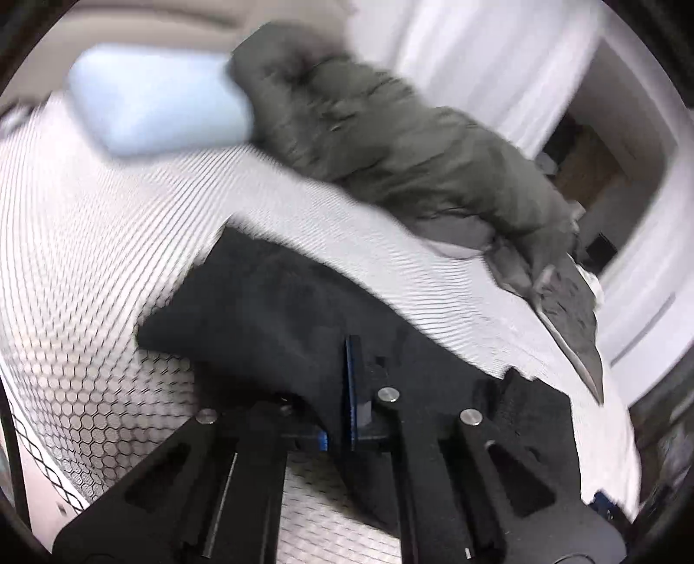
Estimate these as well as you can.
Question: Is the point at (x=129, y=214) more in the foreground than the point at (x=531, y=262)?
Options: No | Yes
Answer: Yes

Question: Is the point at (x=132, y=204) more in the foreground than the point at (x=234, y=59)?
Options: No | Yes
Answer: Yes

Question: Is the point at (x=512, y=81) more in the foreground than the point at (x=541, y=218)?
Options: Yes | No
Answer: No

Question: Looking at this photo, what's the depth of the point at (x=129, y=274)?
Options: 779 millimeters | 173 millimeters | 367 millimeters | 1653 millimeters
Answer: 173 millimeters

